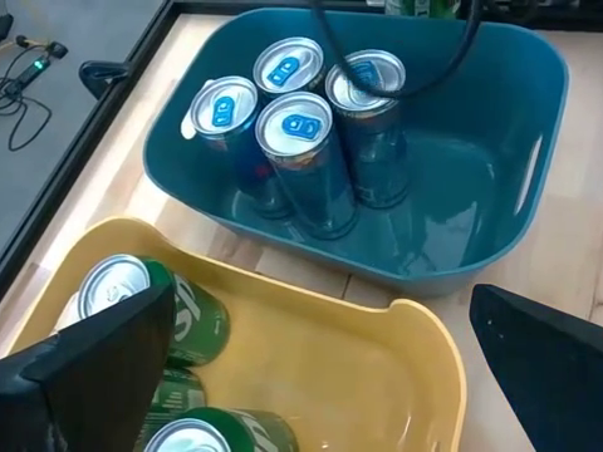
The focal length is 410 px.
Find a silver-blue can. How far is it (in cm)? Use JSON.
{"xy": [294, 131], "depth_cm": 26.4}
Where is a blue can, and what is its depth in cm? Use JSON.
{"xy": [225, 107], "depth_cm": 28.9}
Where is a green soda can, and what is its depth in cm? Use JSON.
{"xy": [211, 428], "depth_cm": 21.1}
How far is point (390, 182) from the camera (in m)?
0.335
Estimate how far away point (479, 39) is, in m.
0.291
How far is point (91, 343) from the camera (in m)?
0.070
